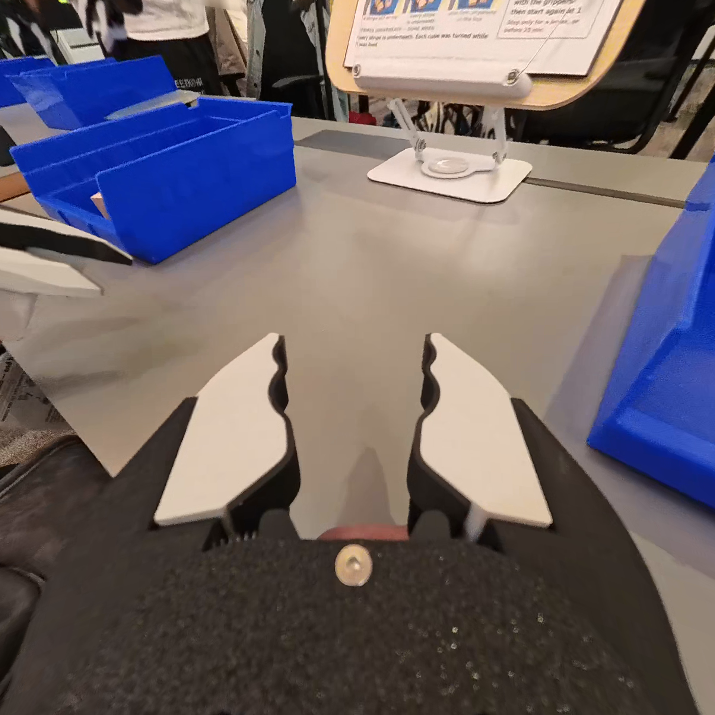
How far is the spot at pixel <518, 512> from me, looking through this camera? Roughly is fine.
61mm
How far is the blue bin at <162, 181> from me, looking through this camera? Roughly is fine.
326mm
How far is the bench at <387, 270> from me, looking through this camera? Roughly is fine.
325mm
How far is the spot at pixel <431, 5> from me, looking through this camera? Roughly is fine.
327mm
